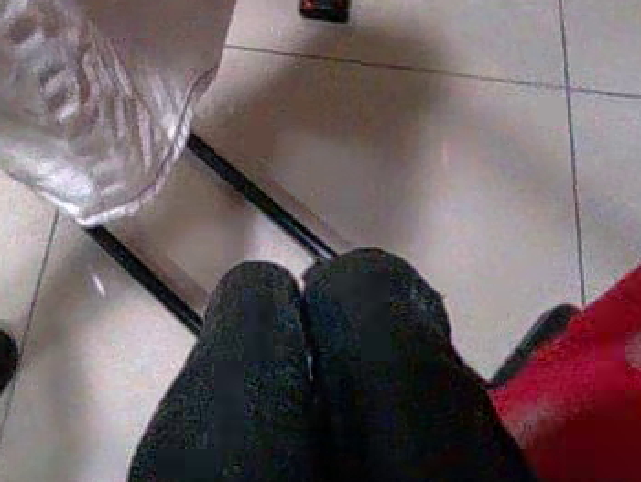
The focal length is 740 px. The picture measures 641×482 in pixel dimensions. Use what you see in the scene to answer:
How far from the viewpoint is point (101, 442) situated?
0.70 m

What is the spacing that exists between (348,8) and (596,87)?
1.027 ft

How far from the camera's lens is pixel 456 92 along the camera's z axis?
89.7 cm

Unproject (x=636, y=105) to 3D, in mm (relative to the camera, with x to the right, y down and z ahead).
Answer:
(373, -163, 913)

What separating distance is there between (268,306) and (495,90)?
2.857 feet

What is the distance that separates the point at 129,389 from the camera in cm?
71.9

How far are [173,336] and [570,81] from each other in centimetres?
56.2

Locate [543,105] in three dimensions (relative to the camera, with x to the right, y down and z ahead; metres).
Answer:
(0.262, -0.162, 0.902)

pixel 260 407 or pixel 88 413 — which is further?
pixel 88 413

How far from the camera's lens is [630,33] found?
3.105 ft

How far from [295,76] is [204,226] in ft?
0.74

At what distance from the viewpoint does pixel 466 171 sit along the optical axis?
2.828ft

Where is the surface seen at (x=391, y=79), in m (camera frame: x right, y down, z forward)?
(0.083, -0.195, 0.896)

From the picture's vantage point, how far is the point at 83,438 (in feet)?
2.29

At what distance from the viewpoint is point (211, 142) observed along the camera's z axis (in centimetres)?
83.5

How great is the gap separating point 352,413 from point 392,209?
2.537 ft

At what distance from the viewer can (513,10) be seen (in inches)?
37.22

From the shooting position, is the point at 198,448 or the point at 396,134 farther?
the point at 396,134

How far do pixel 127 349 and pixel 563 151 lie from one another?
0.54 m

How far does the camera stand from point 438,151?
0.87 m
